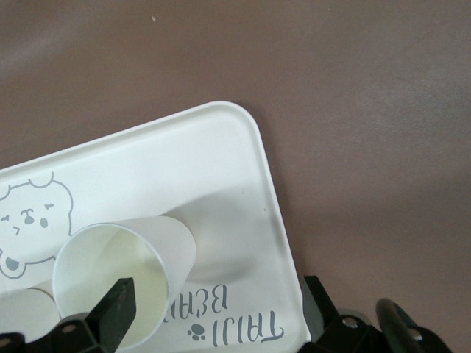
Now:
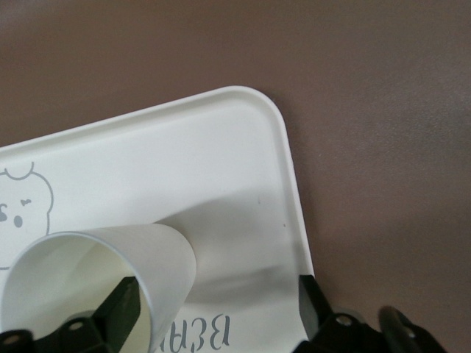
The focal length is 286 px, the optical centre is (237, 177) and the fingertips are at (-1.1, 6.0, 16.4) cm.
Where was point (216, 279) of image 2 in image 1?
[213, 258]
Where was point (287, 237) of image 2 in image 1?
[267, 218]
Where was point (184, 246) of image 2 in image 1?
[185, 233]
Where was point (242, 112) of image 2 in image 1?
[225, 121]
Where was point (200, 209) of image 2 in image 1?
[196, 202]
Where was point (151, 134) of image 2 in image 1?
[152, 144]
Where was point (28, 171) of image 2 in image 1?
[49, 180]
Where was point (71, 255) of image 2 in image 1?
[97, 243]
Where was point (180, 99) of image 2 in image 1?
[173, 115]
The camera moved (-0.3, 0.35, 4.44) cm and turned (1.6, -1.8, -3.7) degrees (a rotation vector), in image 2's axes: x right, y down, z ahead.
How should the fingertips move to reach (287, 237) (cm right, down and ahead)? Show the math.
Match in image 1: (267, 218)
Lens distortion: small
Without the rotation = (267, 218) rotated by (-1.6, 1.8, 3.7) degrees = (273, 229)
Shift in x = 273 - 287 = -14 px
Pixels from centre = 273 - 237 = 36 px
Depth = (focal length × move right - pixels from centre × move ahead) / shift = (286 × (-0.3) - 36 × 4.44) / (-14) = (-85.8 - 159.84) / (-14) = -245.64 / (-14) = 17.5 cm
Right of the camera = (x - centre x) × depth / focal length = (287 - 237) × 17.5 / 286 = 3.1 cm
Down from the camera = (y - centre y) × depth / focal length = (237 - 177) × 17.5 / 286 = 3.7 cm
From the fingertips = (right, down, depth) - fingertips = (3.1, 3.7, 17.5) - (-1.1, 6.0, 16.4) = (4.2, -2.3, 1.1) cm
Is that point where the fingertips would close? no
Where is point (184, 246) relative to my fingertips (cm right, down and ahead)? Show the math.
Match in image 1: (185, 233)
Lens distortion: small
Without the rotation = (185, 233) rotated by (-1.6, 1.8, 3.7) degrees = (190, 238)
Shift in y = 238 - 246 = -8 px, too small to triangulate
Depth ≈ 17.5 cm
Right of the camera = (x - centre x) × depth / focal length = (184 - 237) × 17.5 / 286 = -3.2 cm
Down from the camera = (y - centre y) × depth / focal length = (246 - 177) × 17.5 / 286 = 4.2 cm
From the fingertips = (right, down, depth) - fingertips = (-3.2, 4.2, 17.5) - (-1.1, 6.0, 16.4) = (-2.1, -1.8, 1.1) cm
Is that point where the fingertips would close? maybe
